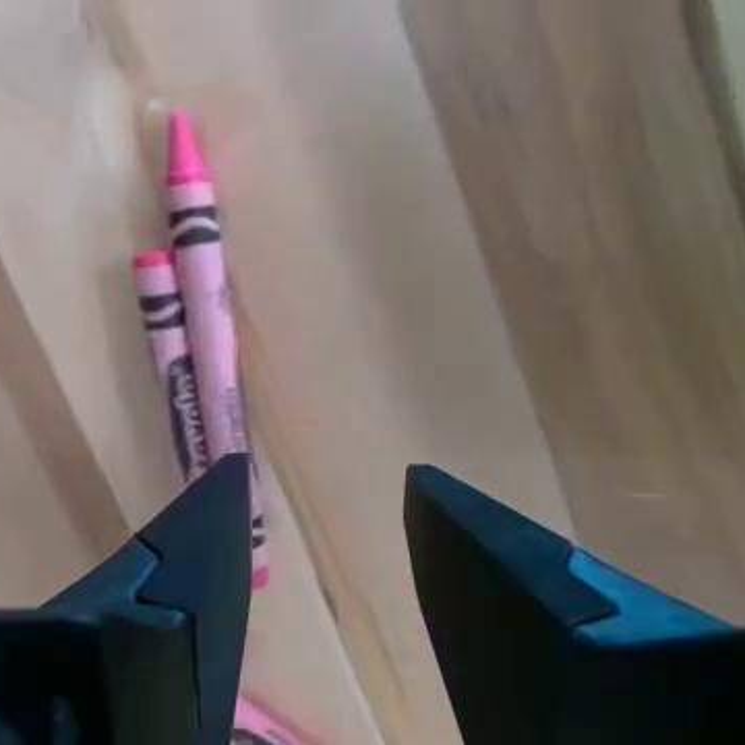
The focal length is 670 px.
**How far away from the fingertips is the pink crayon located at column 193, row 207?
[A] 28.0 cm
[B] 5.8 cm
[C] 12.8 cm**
B

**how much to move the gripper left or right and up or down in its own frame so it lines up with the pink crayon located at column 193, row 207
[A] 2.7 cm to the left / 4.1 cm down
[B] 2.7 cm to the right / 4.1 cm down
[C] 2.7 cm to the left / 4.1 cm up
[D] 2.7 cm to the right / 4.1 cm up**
C

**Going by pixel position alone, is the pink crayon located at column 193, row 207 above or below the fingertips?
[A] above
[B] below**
A

